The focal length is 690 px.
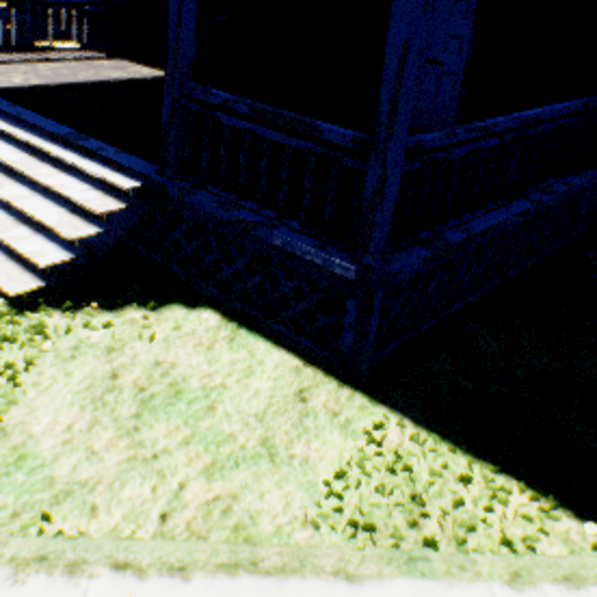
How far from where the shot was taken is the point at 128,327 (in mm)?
6410

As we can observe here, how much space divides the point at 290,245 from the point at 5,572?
3056 mm

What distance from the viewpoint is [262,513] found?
4.70m

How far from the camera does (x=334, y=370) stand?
6192mm

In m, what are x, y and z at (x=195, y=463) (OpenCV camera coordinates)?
(-0.70, 1.07, 5.01)

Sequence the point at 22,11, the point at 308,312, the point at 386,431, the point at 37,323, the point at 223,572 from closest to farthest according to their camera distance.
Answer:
the point at 223,572
the point at 386,431
the point at 37,323
the point at 308,312
the point at 22,11

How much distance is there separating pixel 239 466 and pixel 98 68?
9.43 metres

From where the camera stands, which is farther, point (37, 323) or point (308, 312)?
point (308, 312)

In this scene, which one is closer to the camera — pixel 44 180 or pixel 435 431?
pixel 435 431

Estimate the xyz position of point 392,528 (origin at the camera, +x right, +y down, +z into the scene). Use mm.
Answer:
(589, 1391, 4724)

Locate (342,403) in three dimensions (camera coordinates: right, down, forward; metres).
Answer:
(0.35, 0.78, 5.80)

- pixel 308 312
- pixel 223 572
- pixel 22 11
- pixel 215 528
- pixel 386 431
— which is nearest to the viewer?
pixel 223 572

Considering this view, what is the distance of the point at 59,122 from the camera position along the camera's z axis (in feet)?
28.2

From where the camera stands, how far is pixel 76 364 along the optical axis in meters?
5.83

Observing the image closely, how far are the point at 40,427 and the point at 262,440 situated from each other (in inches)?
62.3

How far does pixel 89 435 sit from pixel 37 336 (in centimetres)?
142

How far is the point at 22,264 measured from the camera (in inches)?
269

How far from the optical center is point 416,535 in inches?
185

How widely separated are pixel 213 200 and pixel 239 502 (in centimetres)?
286

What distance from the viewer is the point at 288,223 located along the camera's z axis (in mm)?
6062

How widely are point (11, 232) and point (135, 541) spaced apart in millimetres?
3905

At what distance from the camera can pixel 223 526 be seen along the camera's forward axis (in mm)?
4571

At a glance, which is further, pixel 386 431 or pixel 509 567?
pixel 386 431
